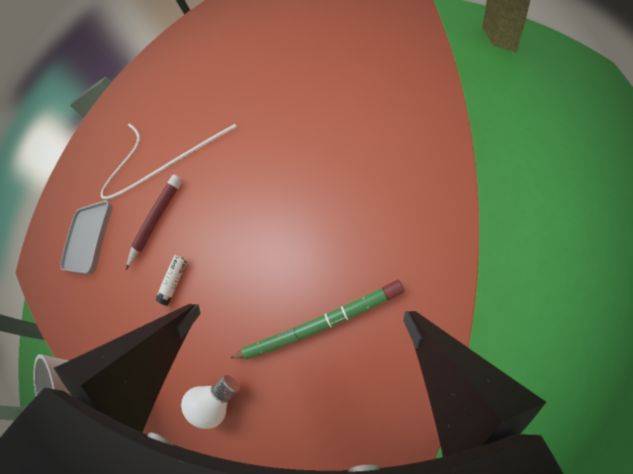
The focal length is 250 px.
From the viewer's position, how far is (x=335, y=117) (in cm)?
25.3

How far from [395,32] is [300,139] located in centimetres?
29.3

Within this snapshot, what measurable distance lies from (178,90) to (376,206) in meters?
0.442

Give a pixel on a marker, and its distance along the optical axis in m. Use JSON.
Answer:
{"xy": [153, 217], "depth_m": 0.244}

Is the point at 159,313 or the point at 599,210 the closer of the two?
the point at 159,313

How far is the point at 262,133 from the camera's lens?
26.6cm

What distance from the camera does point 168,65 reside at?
1.522ft

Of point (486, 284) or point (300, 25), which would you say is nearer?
point (300, 25)

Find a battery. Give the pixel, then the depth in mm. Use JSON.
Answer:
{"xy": [171, 280], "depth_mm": 209}

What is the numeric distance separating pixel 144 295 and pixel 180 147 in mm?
201

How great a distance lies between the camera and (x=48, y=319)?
0.857 ft

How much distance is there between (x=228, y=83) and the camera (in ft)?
1.092

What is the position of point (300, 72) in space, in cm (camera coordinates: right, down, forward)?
(-2.3, -23.2, 30.1)

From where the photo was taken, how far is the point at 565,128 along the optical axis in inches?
44.29

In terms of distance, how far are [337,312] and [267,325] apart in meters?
0.059

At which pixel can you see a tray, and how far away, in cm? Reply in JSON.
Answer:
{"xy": [86, 238], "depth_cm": 28.7}

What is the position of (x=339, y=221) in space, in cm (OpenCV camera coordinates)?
(1.9, -1.3, 20.7)

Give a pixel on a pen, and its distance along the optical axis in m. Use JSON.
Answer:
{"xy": [321, 322], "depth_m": 0.171}

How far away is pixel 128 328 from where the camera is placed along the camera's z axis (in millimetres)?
215

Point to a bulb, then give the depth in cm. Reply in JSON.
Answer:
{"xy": [209, 402], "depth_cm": 14.6}

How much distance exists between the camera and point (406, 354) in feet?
0.524
